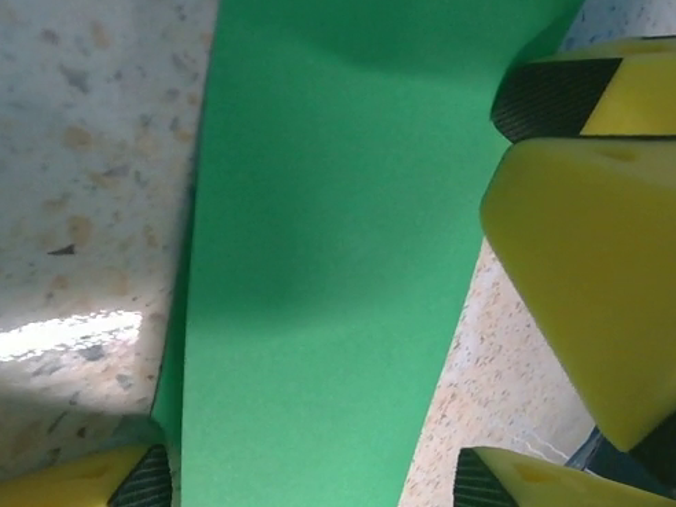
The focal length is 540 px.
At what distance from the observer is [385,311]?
5.01 inches

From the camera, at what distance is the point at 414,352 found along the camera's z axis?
0.492 ft

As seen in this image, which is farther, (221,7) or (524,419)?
(524,419)

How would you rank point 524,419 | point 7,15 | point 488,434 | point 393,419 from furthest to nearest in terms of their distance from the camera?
point 524,419 > point 488,434 > point 393,419 > point 7,15

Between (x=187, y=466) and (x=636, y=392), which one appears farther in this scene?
(x=187, y=466)

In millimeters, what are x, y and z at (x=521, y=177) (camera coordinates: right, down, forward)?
(26, -11, 79)

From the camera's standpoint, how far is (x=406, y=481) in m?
0.197

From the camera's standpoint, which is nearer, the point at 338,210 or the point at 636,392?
the point at 636,392

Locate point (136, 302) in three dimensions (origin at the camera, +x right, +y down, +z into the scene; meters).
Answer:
(-0.029, 0.007, 0.075)

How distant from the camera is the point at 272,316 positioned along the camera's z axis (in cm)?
9.8

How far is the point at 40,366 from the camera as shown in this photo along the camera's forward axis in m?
0.068

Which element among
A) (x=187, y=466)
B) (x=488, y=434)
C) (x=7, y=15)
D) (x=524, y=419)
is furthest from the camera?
(x=524, y=419)

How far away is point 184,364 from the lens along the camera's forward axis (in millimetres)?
87

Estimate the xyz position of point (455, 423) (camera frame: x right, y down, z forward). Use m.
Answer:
(0.046, 0.068, 0.213)

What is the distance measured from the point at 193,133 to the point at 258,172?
14 millimetres

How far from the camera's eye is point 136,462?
0.250ft

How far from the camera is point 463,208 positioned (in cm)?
13.4

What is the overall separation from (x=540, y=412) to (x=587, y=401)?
28.4cm

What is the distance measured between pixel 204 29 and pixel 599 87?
9.0cm

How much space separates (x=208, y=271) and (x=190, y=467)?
1.68 inches

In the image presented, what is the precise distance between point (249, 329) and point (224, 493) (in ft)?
0.139

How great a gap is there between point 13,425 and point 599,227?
81mm

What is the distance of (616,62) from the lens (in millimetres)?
117
